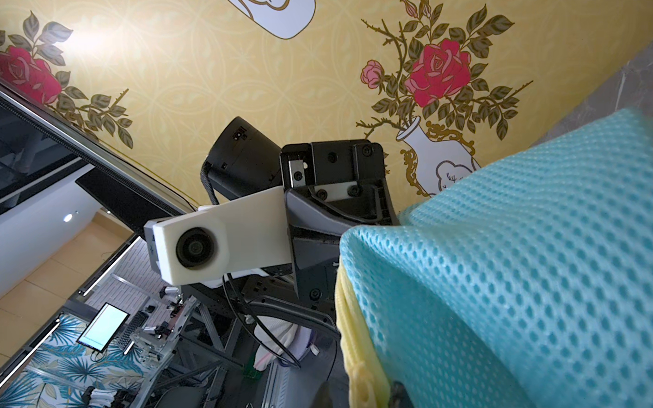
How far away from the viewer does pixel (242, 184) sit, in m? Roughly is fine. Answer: 0.27 meters
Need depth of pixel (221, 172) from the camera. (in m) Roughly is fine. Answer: 0.27 meters
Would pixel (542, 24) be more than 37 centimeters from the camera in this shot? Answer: Yes
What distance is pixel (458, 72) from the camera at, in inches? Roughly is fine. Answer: 24 inches
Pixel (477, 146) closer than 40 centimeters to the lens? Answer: No
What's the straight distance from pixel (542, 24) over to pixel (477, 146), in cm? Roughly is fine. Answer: 23 centimeters
